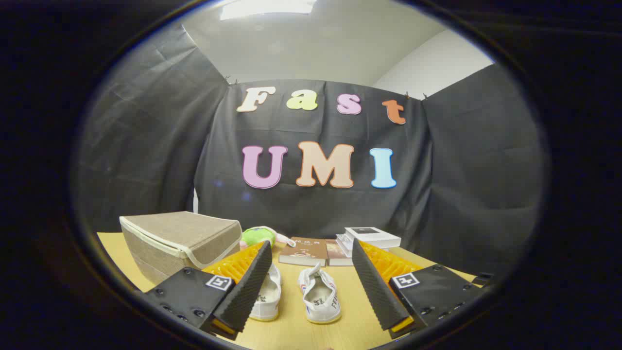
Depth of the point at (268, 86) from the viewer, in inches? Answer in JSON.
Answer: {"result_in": 44.6}
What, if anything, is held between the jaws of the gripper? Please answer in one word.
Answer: Nothing
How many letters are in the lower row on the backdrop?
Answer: Three letters
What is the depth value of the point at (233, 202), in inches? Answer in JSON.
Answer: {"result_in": 38.9}
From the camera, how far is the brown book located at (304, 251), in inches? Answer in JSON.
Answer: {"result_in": 22.2}
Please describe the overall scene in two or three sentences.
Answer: The photograph shows a light-coloured table enclosed by dark fabric, with colourful letters spelling "Fast UMI" on the backdrop. On the table are a pair of white shoes, a brownish fabric box, some books or book-like boxes and a partly hidden green and pink object. The black and yellow jaws of a gripper extend into the foreground.
